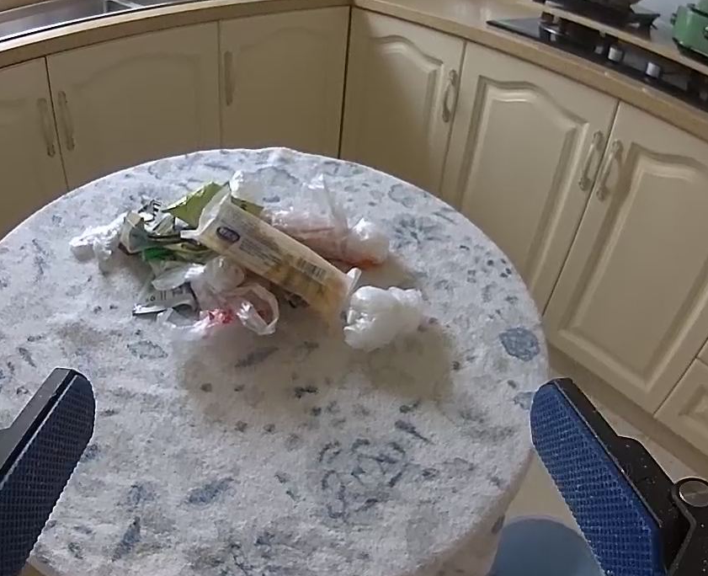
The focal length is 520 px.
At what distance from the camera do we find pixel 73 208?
0.553 metres

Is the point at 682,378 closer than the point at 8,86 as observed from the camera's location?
No

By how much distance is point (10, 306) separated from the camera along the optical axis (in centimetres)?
42.5

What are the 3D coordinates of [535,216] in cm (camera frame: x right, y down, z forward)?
(44.2, -16.3, 120.6)

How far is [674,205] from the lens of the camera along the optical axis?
0.923 metres

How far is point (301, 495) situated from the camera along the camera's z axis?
33.7cm

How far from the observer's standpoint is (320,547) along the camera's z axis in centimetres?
30.9

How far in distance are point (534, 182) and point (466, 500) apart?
3.231ft

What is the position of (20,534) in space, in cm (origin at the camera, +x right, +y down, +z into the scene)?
(-5.7, 4.6, 7.1)

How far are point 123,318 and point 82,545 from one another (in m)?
0.216

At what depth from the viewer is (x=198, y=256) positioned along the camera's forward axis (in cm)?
45.6

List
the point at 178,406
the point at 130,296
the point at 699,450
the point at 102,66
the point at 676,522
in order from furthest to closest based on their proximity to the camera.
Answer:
the point at 699,450 > the point at 102,66 > the point at 130,296 > the point at 178,406 > the point at 676,522

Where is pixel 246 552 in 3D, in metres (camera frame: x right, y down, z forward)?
(-0.065, 0.171, 0.300)

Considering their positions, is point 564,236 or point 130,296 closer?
point 130,296

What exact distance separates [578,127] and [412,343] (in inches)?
31.95

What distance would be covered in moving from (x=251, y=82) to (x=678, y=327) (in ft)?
3.948

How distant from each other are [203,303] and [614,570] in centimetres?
39.1

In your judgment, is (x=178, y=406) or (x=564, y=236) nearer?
(x=178, y=406)

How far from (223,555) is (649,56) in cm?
118.5

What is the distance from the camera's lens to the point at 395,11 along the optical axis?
1225 millimetres

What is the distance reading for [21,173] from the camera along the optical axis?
958 millimetres

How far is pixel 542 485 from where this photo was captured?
1101mm

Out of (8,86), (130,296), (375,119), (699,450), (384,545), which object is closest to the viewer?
(384,545)
